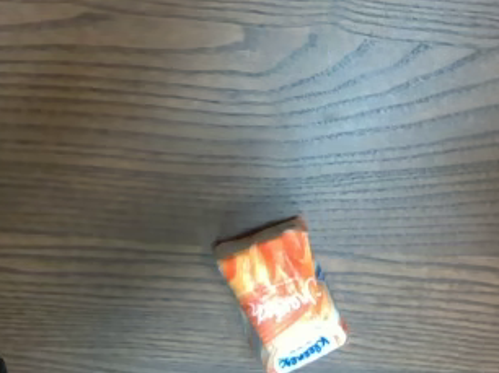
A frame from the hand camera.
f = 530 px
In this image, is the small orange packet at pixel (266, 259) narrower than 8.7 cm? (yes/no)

yes

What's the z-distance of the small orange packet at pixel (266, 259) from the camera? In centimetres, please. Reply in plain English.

Roughly 27.5 cm.

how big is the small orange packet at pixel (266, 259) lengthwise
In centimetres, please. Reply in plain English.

7.5 cm or so.

